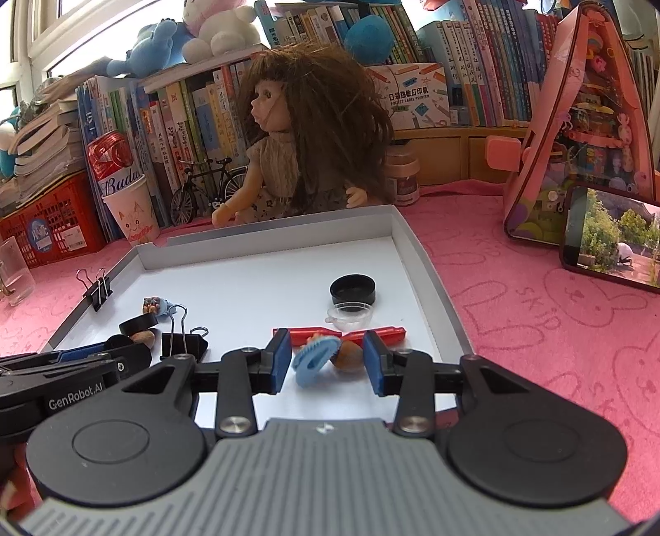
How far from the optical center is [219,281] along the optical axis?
28.1cm

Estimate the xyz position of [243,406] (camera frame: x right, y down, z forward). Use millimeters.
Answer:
(-19, 33, 64)

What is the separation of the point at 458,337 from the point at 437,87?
0.370m

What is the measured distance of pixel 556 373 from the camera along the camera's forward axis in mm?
137

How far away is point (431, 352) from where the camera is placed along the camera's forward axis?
0.572ft

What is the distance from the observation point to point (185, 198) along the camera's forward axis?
1.466 ft

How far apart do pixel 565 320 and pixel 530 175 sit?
135 millimetres

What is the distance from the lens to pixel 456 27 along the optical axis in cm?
31.9

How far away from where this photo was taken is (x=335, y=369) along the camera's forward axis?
0.580 feet

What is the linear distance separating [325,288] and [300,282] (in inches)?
1.02

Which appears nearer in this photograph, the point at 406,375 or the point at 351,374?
the point at 406,375

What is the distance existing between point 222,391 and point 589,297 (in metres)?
0.265

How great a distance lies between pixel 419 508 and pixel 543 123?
307 millimetres

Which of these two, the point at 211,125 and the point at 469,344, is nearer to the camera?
the point at 469,344

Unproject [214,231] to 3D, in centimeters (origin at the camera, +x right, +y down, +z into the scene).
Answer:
(-12.0, -3.3, 31.6)

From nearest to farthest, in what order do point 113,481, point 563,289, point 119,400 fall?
1. point 113,481
2. point 119,400
3. point 563,289

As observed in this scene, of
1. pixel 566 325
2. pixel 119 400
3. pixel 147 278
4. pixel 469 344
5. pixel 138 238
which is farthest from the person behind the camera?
pixel 138 238

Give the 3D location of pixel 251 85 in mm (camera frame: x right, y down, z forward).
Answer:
(-88, -209, 313)

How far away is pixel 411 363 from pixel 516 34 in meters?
0.550

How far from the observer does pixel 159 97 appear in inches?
15.42

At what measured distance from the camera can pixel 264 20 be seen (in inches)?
14.12

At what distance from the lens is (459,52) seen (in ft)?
1.112

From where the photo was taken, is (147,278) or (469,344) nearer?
(469,344)
